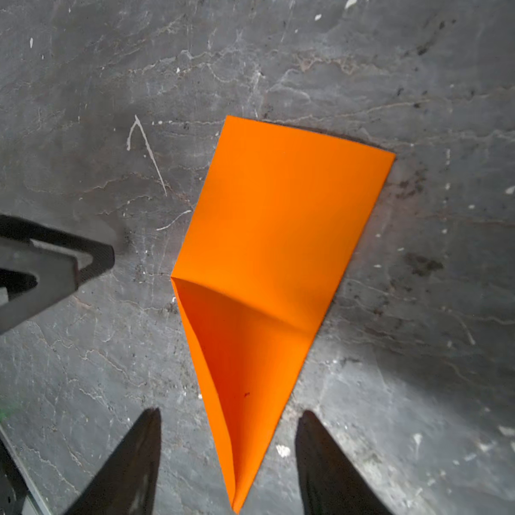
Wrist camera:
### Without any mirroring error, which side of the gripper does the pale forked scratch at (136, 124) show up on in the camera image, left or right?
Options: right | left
left

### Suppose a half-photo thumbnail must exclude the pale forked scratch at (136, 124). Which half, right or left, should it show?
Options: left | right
right

